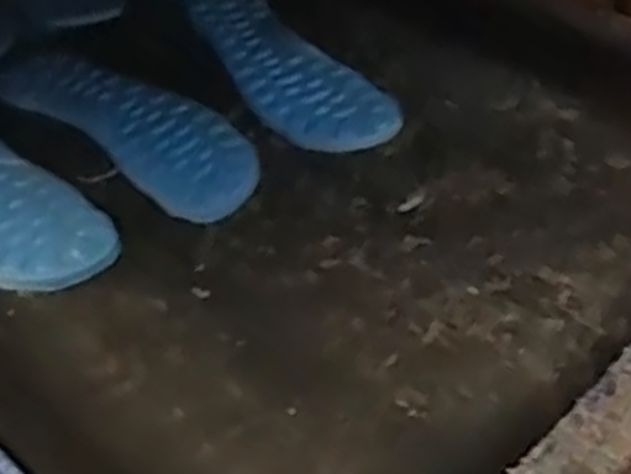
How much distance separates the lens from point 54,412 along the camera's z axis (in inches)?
19.55

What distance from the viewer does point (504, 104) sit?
0.66 metres

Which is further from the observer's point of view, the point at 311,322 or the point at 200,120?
the point at 200,120

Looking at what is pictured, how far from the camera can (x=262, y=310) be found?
55.4 centimetres

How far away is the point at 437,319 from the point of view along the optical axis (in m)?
0.52

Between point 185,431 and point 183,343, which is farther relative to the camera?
point 183,343

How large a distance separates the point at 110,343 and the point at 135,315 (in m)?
0.03

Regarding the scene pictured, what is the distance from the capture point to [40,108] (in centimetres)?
72.6

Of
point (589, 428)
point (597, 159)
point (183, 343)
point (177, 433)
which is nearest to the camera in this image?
point (589, 428)

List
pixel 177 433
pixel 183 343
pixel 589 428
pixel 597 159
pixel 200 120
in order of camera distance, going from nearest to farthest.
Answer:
pixel 589 428 → pixel 177 433 → pixel 183 343 → pixel 597 159 → pixel 200 120

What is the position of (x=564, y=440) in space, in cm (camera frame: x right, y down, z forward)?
(12.6, 10.3, 44.0)

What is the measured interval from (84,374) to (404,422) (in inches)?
6.95

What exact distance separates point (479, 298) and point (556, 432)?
0.11m

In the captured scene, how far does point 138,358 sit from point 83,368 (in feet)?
0.10

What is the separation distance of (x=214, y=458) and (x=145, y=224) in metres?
0.19

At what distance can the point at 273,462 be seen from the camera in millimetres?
471

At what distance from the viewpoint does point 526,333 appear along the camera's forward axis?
0.51 meters

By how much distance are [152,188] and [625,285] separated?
0.32 metres

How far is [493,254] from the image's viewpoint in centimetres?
55.1

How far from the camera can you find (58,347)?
1.743ft

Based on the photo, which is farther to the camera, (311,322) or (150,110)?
(150,110)

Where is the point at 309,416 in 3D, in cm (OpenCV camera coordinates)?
(-0.3, 9.8, 49.0)

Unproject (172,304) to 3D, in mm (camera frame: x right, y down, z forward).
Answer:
(-84, 41, 558)
